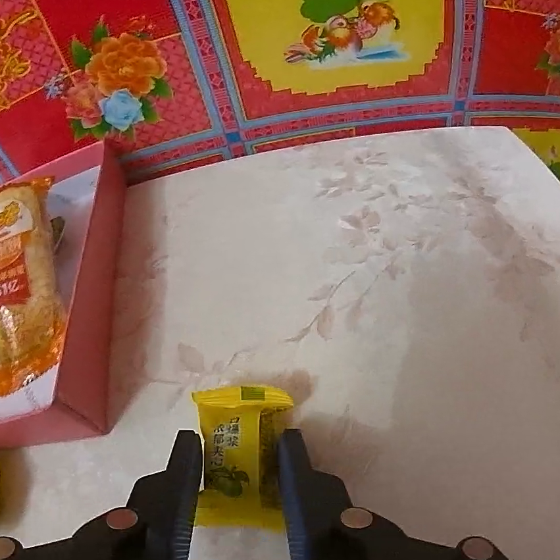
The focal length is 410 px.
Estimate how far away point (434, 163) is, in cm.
18.0
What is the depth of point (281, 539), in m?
0.113
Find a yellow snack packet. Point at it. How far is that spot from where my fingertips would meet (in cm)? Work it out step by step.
Where the fingertips would meet: pixel (243, 449), depth ≈ 12.9 cm
Yellow snack packet: pixel (237, 456), depth ≈ 11.9 cm
Forward = object depth - fingertip depth = 11.9 - 12.9 = -1.0 cm
Right of the fingertips ≈ -0.2 cm
Down from the fingertips ≈ -0.1 cm
Total distance = sqrt(forward^2 + right^2 + down^2) = sqrt((-1.0)^2 + (-0.2)^2 + (-0.1)^2) = 1.0 cm
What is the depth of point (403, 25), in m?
0.154
